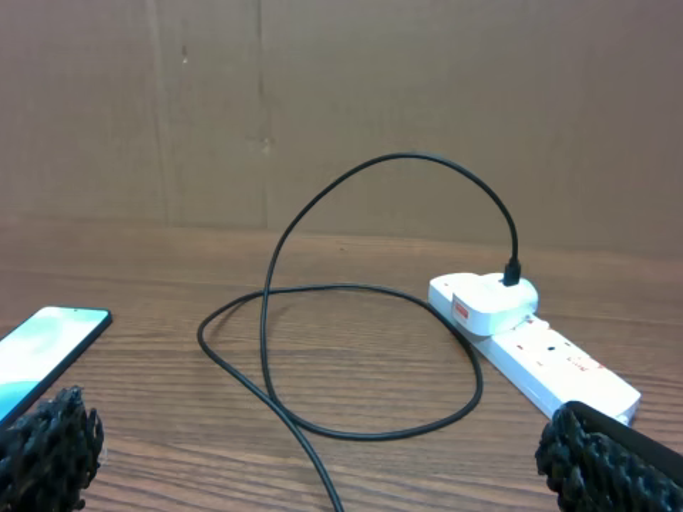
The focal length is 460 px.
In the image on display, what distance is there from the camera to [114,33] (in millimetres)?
566

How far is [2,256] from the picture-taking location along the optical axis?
1.842 ft

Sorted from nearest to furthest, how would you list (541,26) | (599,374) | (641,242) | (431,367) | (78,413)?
1. (78,413)
2. (599,374)
3. (431,367)
4. (541,26)
5. (641,242)

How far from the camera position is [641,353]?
0.412m

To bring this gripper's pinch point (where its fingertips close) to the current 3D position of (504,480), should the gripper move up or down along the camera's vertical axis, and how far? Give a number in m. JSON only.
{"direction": "down", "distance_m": 0.108}

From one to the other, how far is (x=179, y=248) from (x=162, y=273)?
0.068m

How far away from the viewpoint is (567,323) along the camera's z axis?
17.75 inches

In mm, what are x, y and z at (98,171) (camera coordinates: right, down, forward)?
(-345, -120, 645)

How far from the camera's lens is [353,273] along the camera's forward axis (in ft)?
1.764

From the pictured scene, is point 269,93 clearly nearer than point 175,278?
No

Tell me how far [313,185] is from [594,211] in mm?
360

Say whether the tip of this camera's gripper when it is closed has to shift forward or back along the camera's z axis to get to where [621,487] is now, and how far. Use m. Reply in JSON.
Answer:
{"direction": "back", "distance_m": 0.019}

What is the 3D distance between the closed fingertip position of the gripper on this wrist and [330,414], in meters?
0.258

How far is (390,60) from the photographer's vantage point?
0.544m

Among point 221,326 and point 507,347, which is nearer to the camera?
point 507,347

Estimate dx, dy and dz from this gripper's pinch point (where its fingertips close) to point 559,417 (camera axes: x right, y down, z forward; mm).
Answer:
(47, -1, 1)

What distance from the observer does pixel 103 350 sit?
1.315 ft

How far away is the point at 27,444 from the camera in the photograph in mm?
72

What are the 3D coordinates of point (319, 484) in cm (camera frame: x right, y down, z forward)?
(-1.4, 14.3, 28.7)

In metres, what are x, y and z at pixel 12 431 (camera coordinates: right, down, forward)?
(-0.054, 0.029, 0.073)

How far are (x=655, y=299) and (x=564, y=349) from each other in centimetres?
20.0

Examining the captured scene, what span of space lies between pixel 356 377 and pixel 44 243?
18.69 inches

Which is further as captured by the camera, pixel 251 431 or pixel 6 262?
pixel 6 262

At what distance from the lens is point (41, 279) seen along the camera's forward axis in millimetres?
512

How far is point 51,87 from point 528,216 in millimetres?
653

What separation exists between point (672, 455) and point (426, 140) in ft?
1.767

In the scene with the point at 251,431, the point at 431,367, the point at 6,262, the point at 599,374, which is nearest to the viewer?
the point at 251,431
